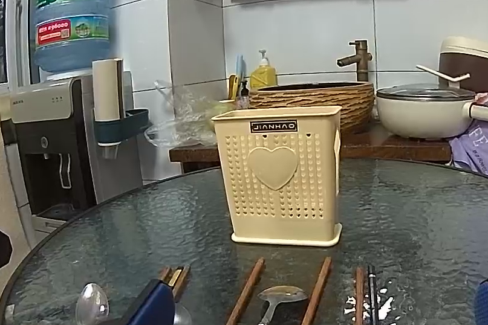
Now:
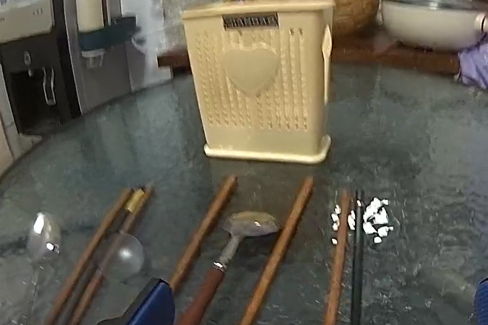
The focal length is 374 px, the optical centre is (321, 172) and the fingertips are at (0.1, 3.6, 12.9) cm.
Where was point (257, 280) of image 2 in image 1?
out of view
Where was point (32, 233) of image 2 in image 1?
[81, 299]
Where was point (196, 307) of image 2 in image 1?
out of view
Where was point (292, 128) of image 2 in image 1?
[309, 217]
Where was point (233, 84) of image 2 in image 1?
[258, 180]
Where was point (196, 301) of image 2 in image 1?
out of view
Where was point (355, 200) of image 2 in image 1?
[368, 273]
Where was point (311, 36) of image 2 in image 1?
[325, 138]
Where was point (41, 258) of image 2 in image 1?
[91, 321]
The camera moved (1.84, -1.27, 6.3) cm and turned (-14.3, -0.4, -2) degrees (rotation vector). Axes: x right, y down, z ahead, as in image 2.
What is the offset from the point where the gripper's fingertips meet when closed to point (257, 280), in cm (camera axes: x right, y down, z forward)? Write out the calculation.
In image 1: out of view, so can't triangulate
Depth by eye ≈ 24.1 cm
Right of the camera ≈ -4.3 cm
Down from the camera ≈ 7.3 cm
Offset = (right, down, depth) - fingertips = (-4.3, 7.3, 24.1) - (0.1, 3.6, 12.9) = (-4.4, 3.7, 11.2) cm
Would closing now pinch that exact spot? no
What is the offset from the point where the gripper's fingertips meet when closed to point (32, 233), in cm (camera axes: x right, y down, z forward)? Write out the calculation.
In image 1: (81, 299)
Lens distortion: too large to triangulate
Depth by eye ≈ 24.1 cm
Right of the camera ≈ -24.3 cm
Down from the camera ≈ 5.1 cm
Offset = (right, down, depth) - fingertips = (-24.3, 5.1, 24.1) - (0.1, 3.6, 12.9) = (-24.4, 1.5, 11.2) cm
Would closing now pinch that exact spot? no
